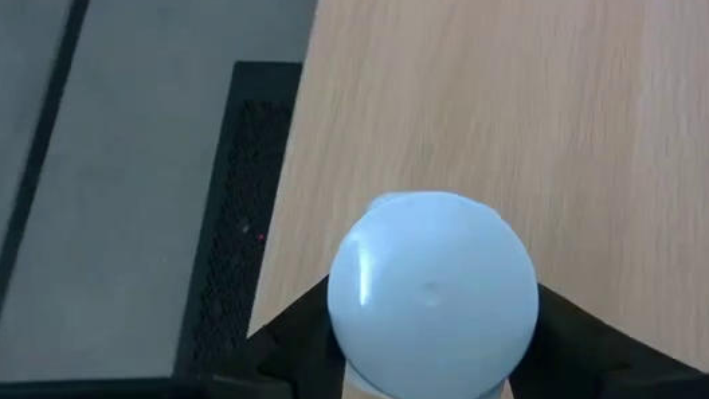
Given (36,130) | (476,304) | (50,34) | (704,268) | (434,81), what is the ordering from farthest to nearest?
(50,34) → (36,130) → (434,81) → (704,268) → (476,304)

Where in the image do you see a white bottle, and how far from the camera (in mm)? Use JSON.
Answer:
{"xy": [433, 298], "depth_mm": 74}

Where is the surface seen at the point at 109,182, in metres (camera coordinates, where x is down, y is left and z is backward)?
(-0.044, 0.634, -1.156)

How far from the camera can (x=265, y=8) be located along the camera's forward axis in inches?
45.25

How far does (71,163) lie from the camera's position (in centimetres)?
120.6

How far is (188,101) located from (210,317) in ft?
1.859

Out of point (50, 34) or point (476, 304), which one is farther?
point (50, 34)

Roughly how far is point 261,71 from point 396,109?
0.928 meters

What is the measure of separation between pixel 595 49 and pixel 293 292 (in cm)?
15.4

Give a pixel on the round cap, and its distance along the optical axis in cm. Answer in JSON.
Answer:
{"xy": [386, 262], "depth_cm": 7.8}

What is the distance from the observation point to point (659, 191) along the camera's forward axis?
0.495 ft

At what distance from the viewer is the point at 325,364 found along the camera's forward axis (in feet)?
0.261

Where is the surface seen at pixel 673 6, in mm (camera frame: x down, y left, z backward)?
(-75, -124, -164)

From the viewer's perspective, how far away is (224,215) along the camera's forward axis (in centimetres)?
94.8

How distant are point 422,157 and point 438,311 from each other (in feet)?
0.360

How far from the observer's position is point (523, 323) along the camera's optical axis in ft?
0.245

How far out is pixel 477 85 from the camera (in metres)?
0.177

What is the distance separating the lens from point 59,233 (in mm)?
1161

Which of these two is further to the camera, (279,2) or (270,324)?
(279,2)
